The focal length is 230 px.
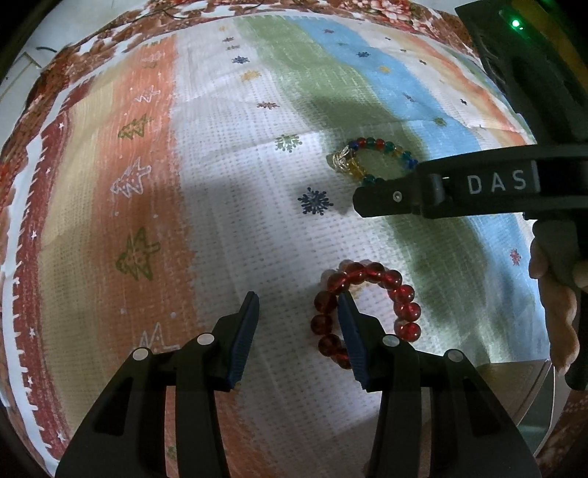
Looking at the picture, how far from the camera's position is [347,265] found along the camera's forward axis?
14.0 cm

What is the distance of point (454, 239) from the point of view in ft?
0.519

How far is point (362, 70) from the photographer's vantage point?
0.752 feet

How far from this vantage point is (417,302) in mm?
137

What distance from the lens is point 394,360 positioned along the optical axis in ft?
0.213

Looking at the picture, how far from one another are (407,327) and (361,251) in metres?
0.060

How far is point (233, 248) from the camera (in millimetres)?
136

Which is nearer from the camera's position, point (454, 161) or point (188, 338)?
point (454, 161)

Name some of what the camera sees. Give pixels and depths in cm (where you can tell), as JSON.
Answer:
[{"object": "multicoloured bracelet", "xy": [371, 156]}, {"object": "Christmas-patterned cloth", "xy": [220, 183], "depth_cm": 15.0}, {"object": "red bead bracelet", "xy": [371, 305]}]

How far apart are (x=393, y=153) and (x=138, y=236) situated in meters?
0.218

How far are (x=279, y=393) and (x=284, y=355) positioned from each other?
2.3 centimetres

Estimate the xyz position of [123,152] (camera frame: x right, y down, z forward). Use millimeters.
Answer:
(-162, -84, 151)

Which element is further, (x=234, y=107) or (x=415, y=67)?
(x=415, y=67)

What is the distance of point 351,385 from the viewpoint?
114 mm

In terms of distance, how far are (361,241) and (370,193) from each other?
0.124 feet

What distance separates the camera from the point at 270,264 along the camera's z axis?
0.135 metres

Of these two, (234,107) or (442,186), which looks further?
(234,107)

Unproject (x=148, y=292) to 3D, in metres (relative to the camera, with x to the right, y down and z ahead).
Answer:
(-0.095, 0.032, 0.119)
